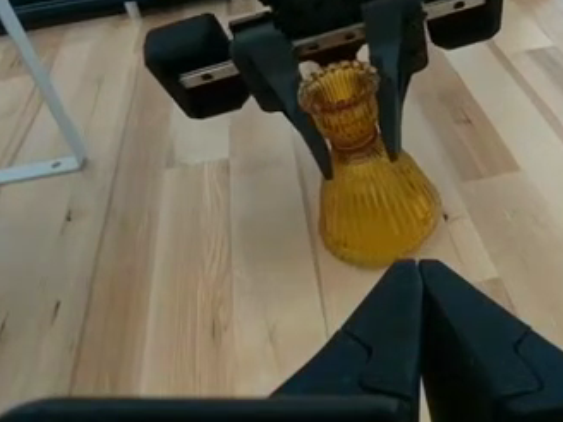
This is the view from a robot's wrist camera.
### closer to camera: the point at (225, 150) or the point at (503, 141)?
[a] the point at (225, 150)
[b] the point at (503, 141)
[b] the point at (503, 141)

### What's the depth of the point at (83, 119) in this frame?
[a] 48.9 cm
[b] 30.7 cm
[a] 48.9 cm

### How far apart are the point at (531, 304) and the point at (503, 141) in real space, point to point?
[a] 13.7 cm
[b] 71.3 cm
[c] 41.2 cm
[d] 23.8 cm
[a] 13.7 cm

### what is distance of the point at (119, 0) to the camera
[a] 17.4 cm
[b] 33.7 cm
[c] 65.1 cm
[c] 65.1 cm

### distance from camera to the point at (454, 253)?
[a] 143.5 cm
[b] 29.9 cm
[c] 50.4 cm
[d] 85.0 cm
[b] 29.9 cm

### whats closer to the camera the point at (531, 304) or the point at (184, 283)
[a] the point at (184, 283)
[b] the point at (531, 304)
[b] the point at (531, 304)

